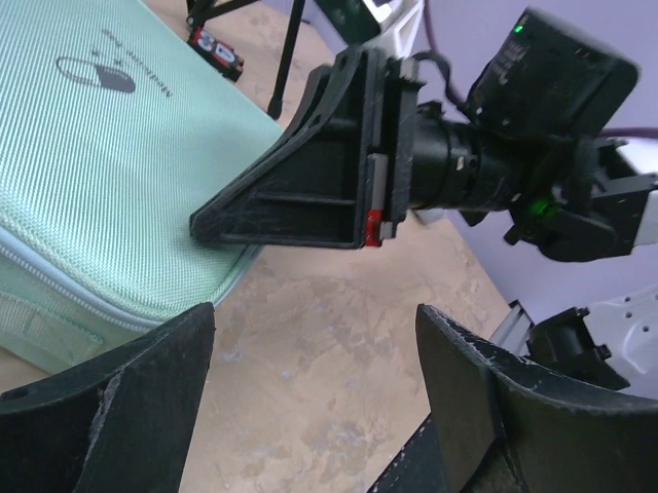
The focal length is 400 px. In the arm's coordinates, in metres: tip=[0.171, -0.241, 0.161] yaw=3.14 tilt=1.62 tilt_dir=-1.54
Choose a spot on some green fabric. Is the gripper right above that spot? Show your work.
Green fabric: at (124, 130)
Where the gripper would land: (160, 437)
Error right in the picture ≈ -0.091 m
Error up in the picture ≈ 0.110 m
Picture right, in the arm's axes = (cos(yaw), sin(yaw)) = (cos(3.14), sin(3.14)) = (-1.000, 0.002)
Picture up, in the arm's axes = (-sin(yaw), cos(yaw)) = (-0.002, -1.000)
Move = error right * picture right + error up * picture up = -0.091 * (-1.000, 0.002) + 0.110 * (-0.002, -1.000) = (0.091, -0.110) m
Target = tip + move = (0.171, -0.241) + (0.091, -0.110) = (0.262, -0.351) m
Distance to move = sqrt(0.091^2 + (-0.110)^2) = 0.143 m
Lined up (within 0.02 m)? 0.143 >= 0.02, so no
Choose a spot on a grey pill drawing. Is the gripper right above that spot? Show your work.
Grey pill drawing: at (85, 72)
Where the gripper would land: (160, 437)
Error right in the picture ≈ -0.122 m
Error up in the picture ≈ 0.135 m
Picture right, in the arm's axes = (cos(yaw), sin(yaw)) = (cos(3.14), sin(3.14)) = (-1.000, 0.002)
Picture up, in the arm's axes = (-sin(yaw), cos(yaw)) = (-0.002, -1.000)
Move = error right * picture right + error up * picture up = -0.122 * (-1.000, 0.002) + 0.135 * (-0.002, -1.000) = (0.122, -0.135) m
Target = tip + move = (0.171, -0.241) + (0.122, -0.135) = (0.293, -0.376) m
Distance to move = sqrt(0.122^2 + (-0.135)^2) = 0.182 m
Lined up (within 0.02 m)? 0.182 >= 0.02, so no
